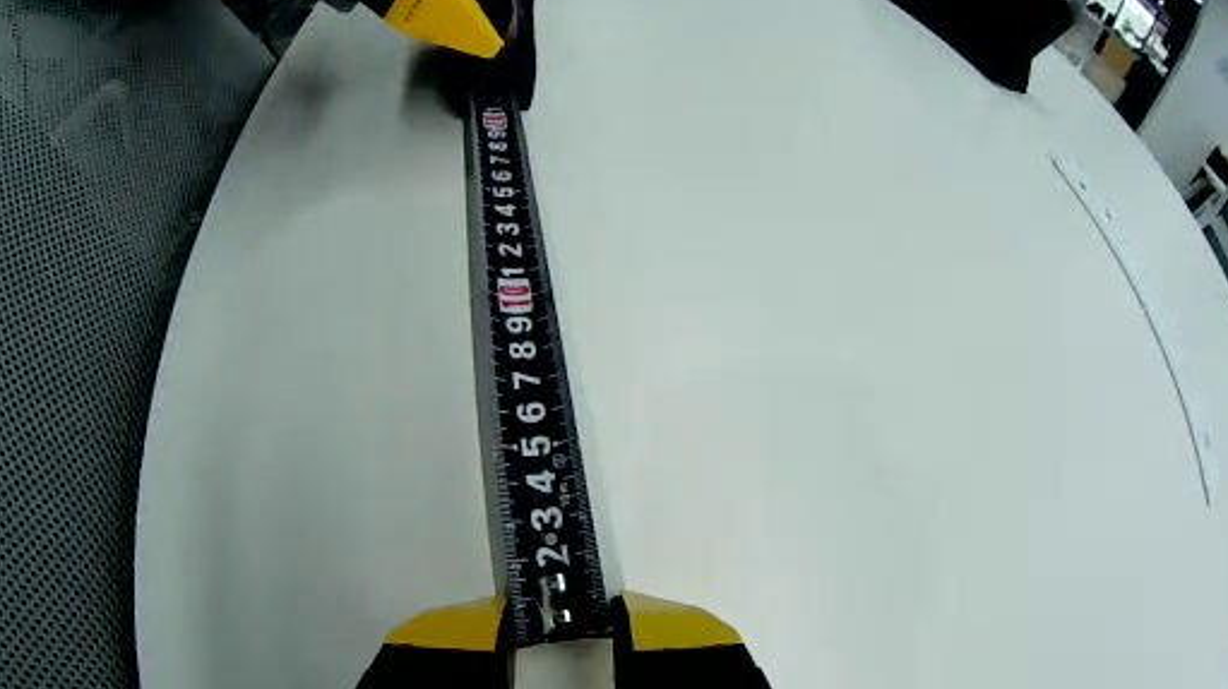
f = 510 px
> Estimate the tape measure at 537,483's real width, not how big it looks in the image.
about 2.4cm
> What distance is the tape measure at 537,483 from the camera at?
about 12.6cm
